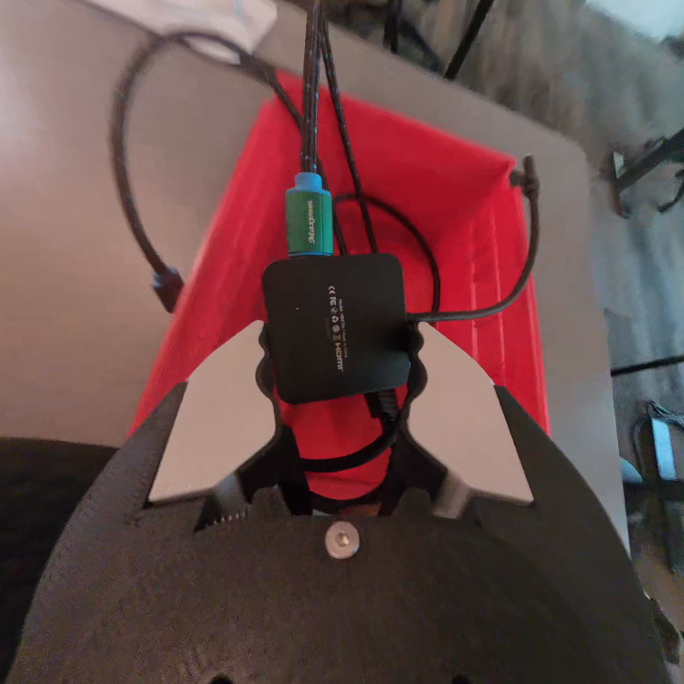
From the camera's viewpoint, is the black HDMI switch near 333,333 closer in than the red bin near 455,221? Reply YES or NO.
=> YES
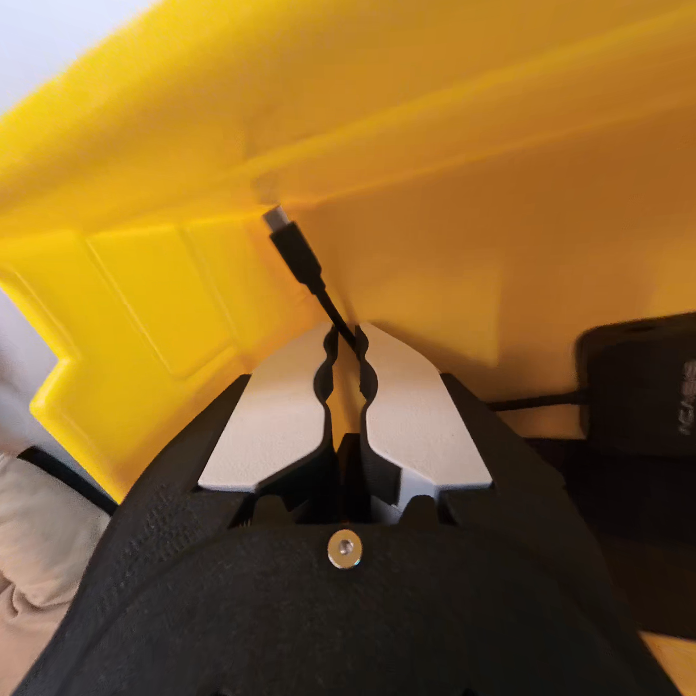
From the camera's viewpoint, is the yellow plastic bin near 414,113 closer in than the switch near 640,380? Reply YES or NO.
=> YES
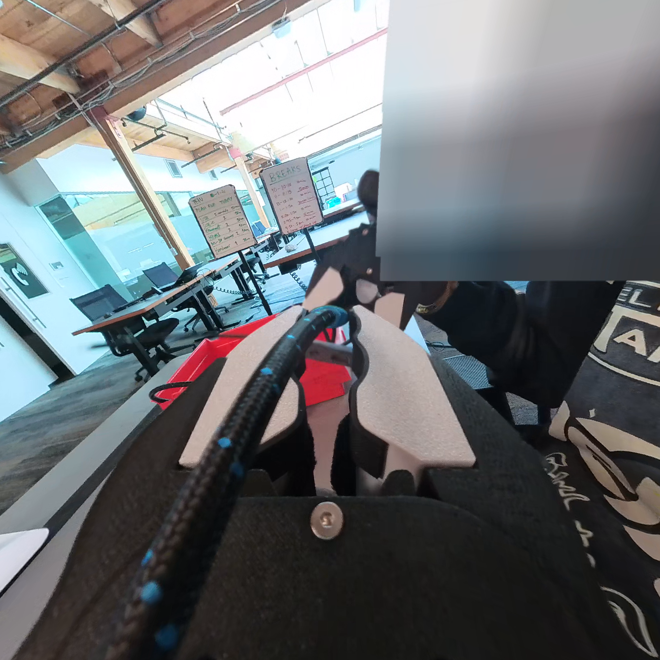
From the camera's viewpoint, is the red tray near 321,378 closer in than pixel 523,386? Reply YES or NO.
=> NO
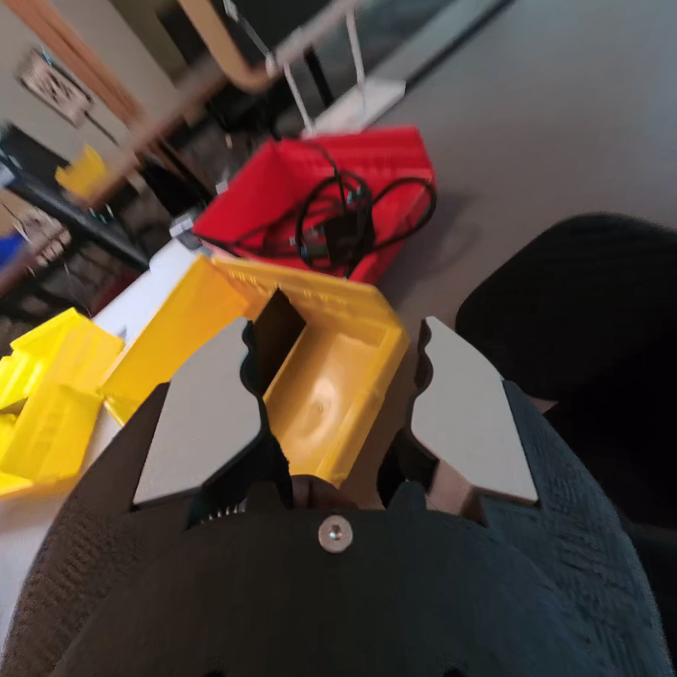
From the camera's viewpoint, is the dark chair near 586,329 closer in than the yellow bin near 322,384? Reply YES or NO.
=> YES
